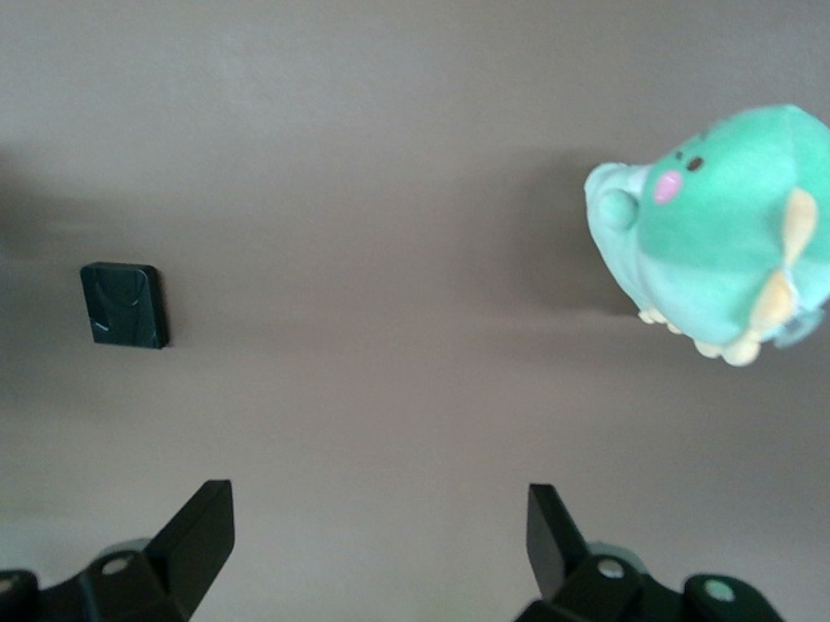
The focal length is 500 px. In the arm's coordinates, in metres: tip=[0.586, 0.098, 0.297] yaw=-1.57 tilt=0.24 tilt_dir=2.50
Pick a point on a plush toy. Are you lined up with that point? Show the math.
Plush toy: at (710, 233)
Going straight down, the gripper lands at: (451, 277)
Gap right in the picture ≈ 0.140 m
Gap up in the picture ≈ 0.067 m
Picture right, in the arm's axes = (cos(yaw), sin(yaw)) = (cos(-1.57), sin(-1.57)) = (0.001, -1.000)
Picture up, in the arm's axes = (-sin(yaw), cos(yaw)) = (1.000, 0.001)
Move = gap right × picture right + gap up × picture up = 0.140 × (0.001, -1.000) + 0.067 × (1.000, 0.001) = (0.067, -0.140) m
New position = tip + move = (0.586, 0.098) + (0.067, -0.140) = (0.653, -0.042) m
Length of the move = √(0.067² + (-0.140)²) = 0.155 m
Lined up (within 0.02 m)? 0.155 ≥ 0.02, so no
